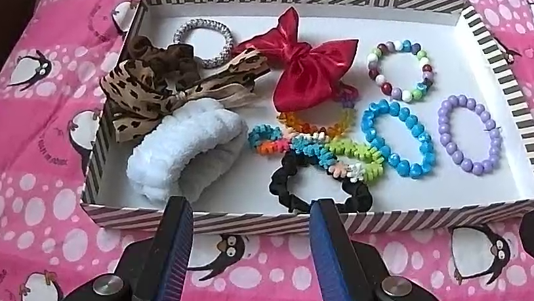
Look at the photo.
To increase the gap between the white fluffy scrunchie and the red bow by moving only the white fluffy scrunchie, do I sweep it right or left in the image? Left
With pixel x growing to the right, is the x of the red bow minus the x of the white fluffy scrunchie positive or negative? Positive
